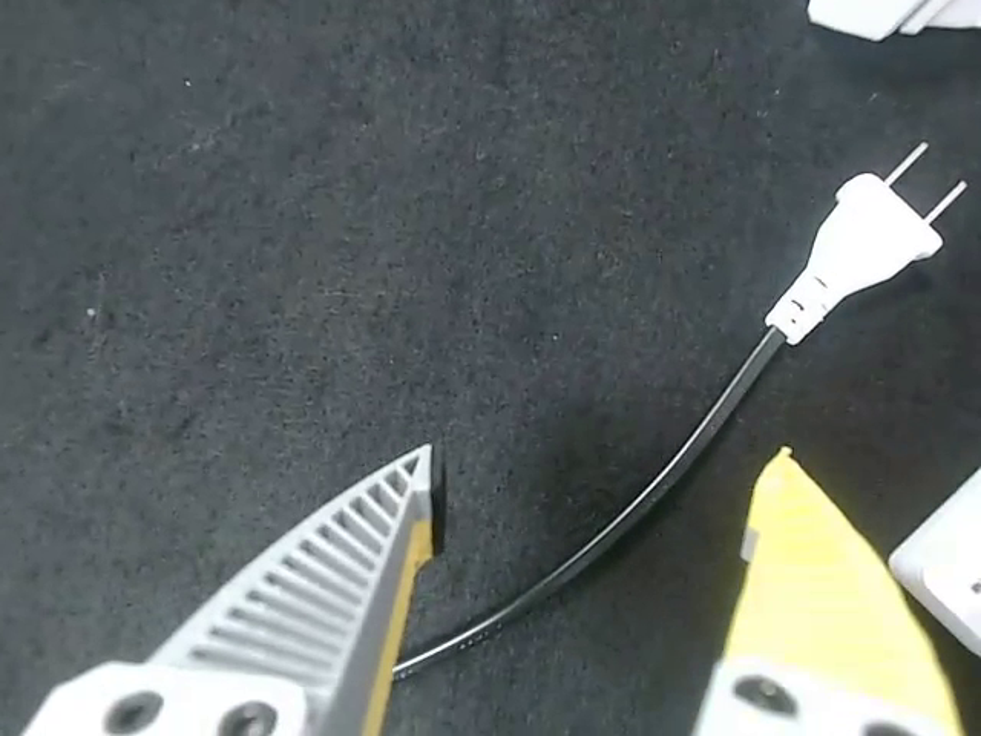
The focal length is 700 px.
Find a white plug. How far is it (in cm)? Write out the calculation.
Location: (874, 233)
Opposite edges: (835, 207), (883, 280)
Apparent size = sqrt((883 - 835)^2 + (280 - 207)^2) = 87 px
True size: about 2.0 cm
Distance from the camera = focal length * true size / apparent size = 700 * 2.0 / 87 = 16.1 cm
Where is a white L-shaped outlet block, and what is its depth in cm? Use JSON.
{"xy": [938, 563], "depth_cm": 14.9}
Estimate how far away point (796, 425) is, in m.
0.164
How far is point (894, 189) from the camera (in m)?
0.169
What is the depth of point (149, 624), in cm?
16.6
